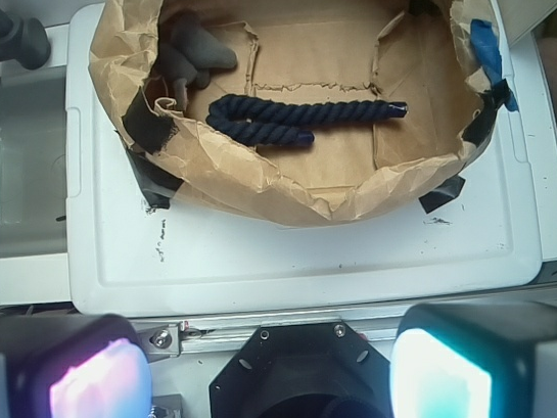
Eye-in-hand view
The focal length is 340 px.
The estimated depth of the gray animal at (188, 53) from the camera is 27.3 cm.
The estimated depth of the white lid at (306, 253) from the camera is 28.9 cm.
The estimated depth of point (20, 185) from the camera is 32.2 cm.
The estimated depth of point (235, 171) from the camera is 17.1 cm.
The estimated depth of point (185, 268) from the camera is 28.7 cm.
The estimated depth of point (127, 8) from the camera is 19.7 cm.
